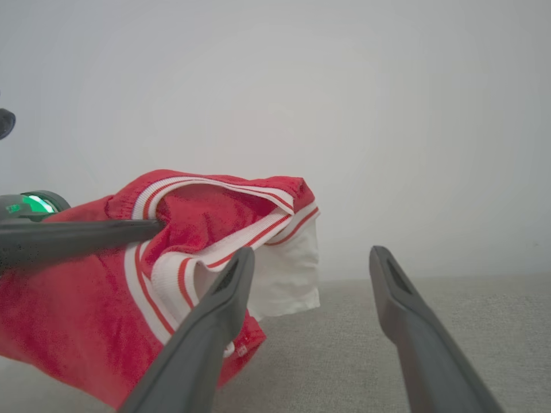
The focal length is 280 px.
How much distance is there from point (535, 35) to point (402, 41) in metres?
0.17

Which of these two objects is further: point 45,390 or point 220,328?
point 45,390

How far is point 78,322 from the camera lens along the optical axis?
0.537 ft

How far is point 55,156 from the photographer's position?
0.70 metres

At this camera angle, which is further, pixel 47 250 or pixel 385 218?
pixel 385 218

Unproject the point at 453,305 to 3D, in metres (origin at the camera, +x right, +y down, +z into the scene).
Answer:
(0.198, 0.111, 0.298)

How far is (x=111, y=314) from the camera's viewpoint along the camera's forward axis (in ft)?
0.54

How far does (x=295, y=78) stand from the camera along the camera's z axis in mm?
469

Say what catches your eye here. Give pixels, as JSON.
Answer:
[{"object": "white sleeve", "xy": [288, 269]}]

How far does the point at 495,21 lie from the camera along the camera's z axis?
1.132ft

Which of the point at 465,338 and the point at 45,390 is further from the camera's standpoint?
the point at 45,390

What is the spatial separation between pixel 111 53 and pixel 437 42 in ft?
1.90

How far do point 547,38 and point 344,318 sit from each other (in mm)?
454

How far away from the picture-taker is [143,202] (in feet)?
0.57

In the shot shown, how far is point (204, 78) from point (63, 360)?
18.89 inches

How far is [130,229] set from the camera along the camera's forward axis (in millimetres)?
169

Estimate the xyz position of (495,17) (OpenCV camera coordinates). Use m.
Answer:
(0.294, -0.255, 0.343)

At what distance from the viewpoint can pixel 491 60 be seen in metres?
0.36
